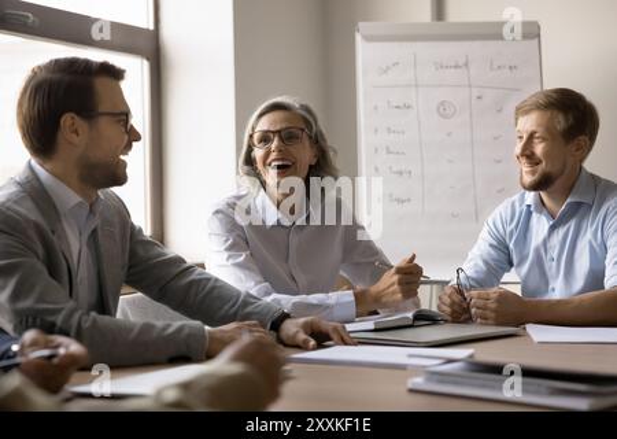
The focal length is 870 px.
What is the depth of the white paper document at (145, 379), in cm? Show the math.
Endpoints: (68, 391), (204, 369)
Actual size ~ 22.2 cm
Size in the image = sqrt((204 - 68)**2 + (391 - 369)**2) = 138 px
Distance from the camera = focal length * actual size / size in the image = 870 * 22.2 / 138 = 140.0 cm
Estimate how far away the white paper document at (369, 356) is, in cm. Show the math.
Endpoints: (292, 354), (463, 358)
Actual size ~ 34.0 cm
Size in the image = sqrt((463 - 292)**2 + (358 - 354)**2) = 171 px
Distance from the camera = focal length * actual size / size in the image = 870 * 34.0 / 171 = 173.0 cm
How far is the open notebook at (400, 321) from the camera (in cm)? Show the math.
Endpoints: (346, 328), (441, 314)
Actual size ~ 24.8 cm
Size in the image = sqrt((441 - 346)**2 + (328 - 314)**2) = 96 px
Distance from the camera = focal length * actual size / size in the image = 870 * 24.8 / 96 = 224.8 cm
